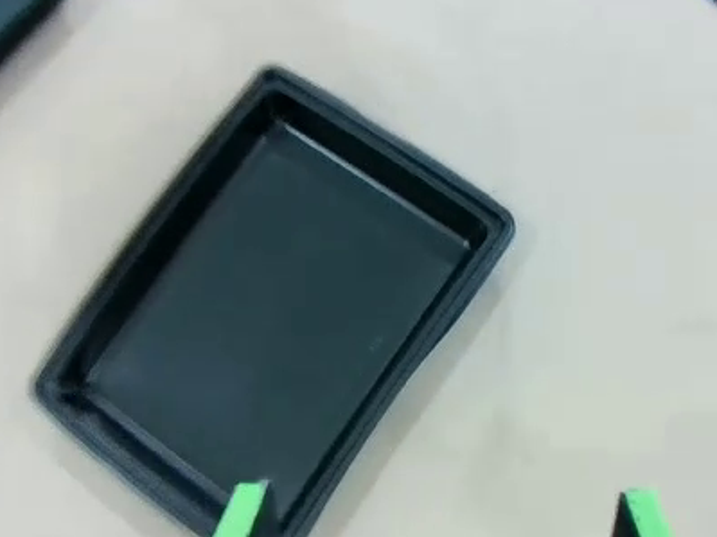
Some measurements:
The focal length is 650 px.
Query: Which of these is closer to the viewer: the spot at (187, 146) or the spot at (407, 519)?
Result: spot at (407, 519)
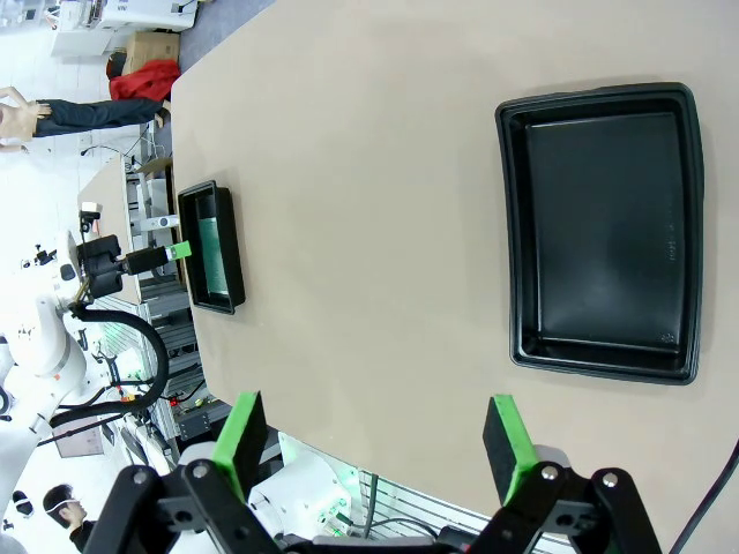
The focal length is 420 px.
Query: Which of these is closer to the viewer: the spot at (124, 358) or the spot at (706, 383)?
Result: spot at (706, 383)
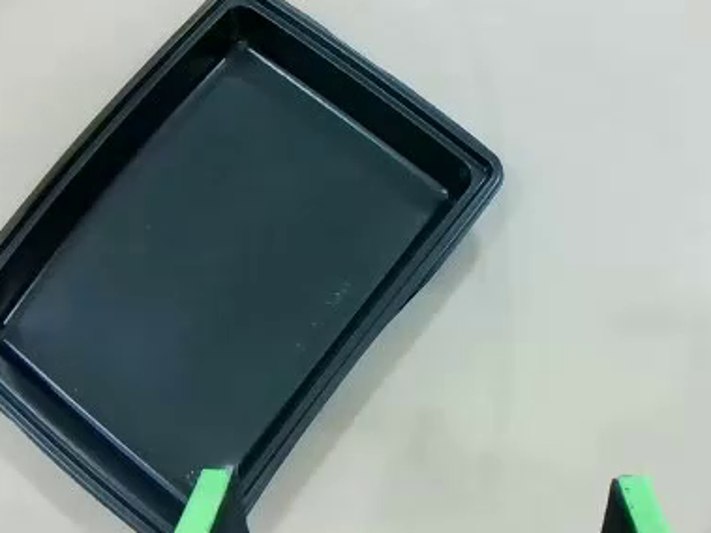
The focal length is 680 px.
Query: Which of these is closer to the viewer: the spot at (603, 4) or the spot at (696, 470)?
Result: spot at (696, 470)
